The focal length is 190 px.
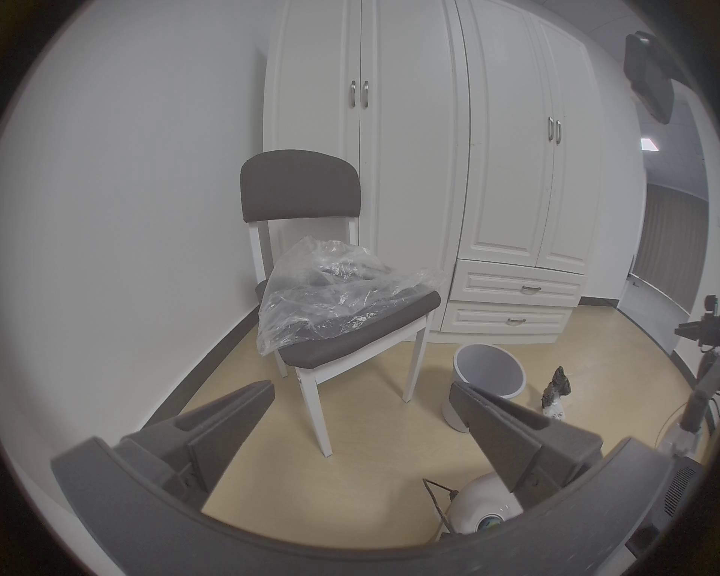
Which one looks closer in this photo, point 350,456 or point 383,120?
point 350,456

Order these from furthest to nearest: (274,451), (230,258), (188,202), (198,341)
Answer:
(230,258) > (198,341) > (188,202) > (274,451)

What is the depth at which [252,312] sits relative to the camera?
1028 millimetres

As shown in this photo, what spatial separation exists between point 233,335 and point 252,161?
0.800 m

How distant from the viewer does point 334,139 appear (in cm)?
60.1

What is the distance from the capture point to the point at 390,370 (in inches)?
30.70

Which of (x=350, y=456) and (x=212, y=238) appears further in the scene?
(x=212, y=238)

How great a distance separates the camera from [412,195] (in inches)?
25.87

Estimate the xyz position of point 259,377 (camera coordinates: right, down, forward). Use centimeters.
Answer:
(-42.3, 37.4, 71.8)

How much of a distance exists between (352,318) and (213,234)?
31.30 inches

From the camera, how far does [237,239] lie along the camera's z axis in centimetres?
86.8

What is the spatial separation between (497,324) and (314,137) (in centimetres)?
114.9

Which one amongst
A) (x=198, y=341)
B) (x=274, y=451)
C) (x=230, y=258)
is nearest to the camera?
(x=274, y=451)

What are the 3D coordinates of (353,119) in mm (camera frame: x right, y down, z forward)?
(-22, -608, 561)

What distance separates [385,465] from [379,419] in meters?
0.158

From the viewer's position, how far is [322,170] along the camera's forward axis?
1.767ft

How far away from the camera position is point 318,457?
45.3 centimetres

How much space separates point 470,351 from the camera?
22.81 inches

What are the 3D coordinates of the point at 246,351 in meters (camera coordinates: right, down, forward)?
(-0.561, 0.308, 0.851)

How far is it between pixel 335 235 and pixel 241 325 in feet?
2.262

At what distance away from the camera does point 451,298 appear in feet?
2.612

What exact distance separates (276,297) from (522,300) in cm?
99.6
